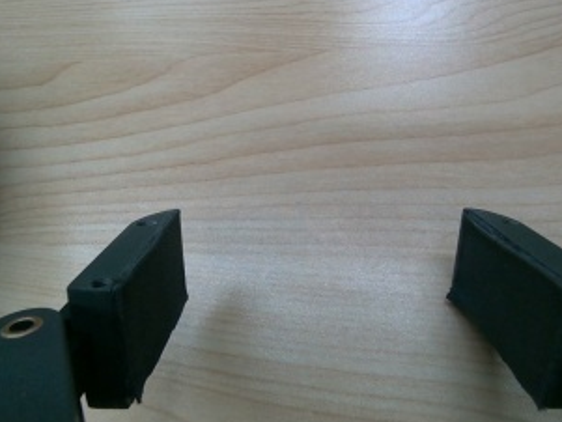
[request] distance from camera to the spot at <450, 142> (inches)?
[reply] 5.0 in
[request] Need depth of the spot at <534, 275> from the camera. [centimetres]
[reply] 6.6 cm
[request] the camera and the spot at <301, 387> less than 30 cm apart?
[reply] yes
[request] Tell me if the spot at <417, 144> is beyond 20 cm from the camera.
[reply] no
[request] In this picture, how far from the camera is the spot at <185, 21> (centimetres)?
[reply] 17.9 cm
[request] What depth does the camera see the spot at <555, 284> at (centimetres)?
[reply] 6.2 cm
